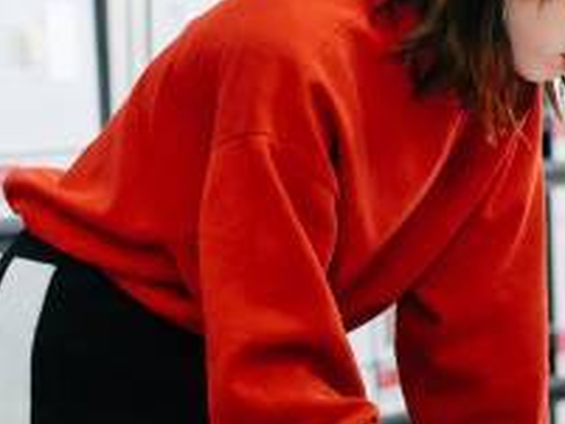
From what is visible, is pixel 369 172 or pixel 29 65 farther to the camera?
pixel 29 65

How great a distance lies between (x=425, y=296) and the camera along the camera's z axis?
91.0 inches

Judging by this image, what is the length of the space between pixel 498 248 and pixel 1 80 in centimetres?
134

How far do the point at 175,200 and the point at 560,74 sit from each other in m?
0.35

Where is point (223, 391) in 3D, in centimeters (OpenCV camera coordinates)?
(-5, 15, 200)

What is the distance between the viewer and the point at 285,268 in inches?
78.0

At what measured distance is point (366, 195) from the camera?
6.86 ft

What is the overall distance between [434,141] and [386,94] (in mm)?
77

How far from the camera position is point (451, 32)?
2.05 meters

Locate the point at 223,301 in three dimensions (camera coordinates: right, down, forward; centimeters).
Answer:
(-5, 7, 199)

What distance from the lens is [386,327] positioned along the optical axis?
4.04 metres

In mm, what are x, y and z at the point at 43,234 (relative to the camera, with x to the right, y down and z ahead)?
(-223, 21, 2320)

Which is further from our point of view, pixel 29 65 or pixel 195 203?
pixel 29 65

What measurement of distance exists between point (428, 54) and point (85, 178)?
40cm

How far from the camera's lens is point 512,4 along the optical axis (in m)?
2.06

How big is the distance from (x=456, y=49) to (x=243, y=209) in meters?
0.23

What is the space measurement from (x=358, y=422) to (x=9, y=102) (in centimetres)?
161

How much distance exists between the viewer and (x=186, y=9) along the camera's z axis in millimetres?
3697

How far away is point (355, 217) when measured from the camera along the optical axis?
209cm

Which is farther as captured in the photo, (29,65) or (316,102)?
(29,65)

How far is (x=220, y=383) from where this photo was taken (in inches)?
78.8
